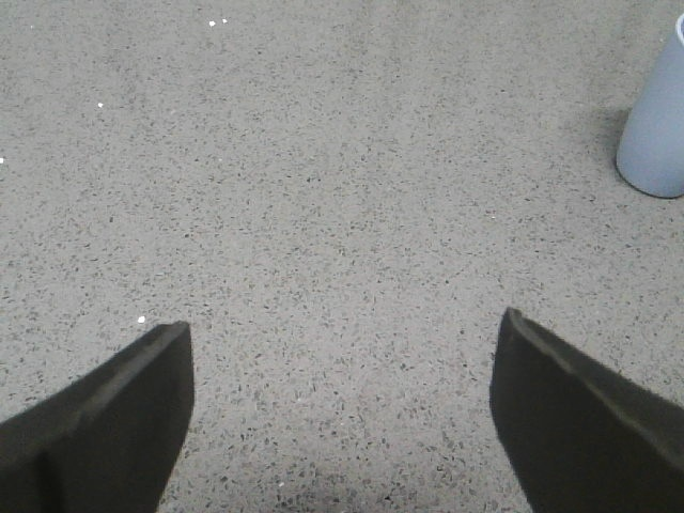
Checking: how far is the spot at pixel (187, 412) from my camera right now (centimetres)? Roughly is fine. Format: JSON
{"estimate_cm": 11}
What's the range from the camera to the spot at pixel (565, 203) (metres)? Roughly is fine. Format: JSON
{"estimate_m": 0.36}
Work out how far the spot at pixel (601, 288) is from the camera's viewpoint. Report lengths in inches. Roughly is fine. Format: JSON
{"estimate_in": 13}
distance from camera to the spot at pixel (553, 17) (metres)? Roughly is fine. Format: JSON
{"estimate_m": 0.50}
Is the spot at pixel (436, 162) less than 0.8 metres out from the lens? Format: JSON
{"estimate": true}
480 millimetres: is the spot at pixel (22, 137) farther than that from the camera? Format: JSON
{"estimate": false}
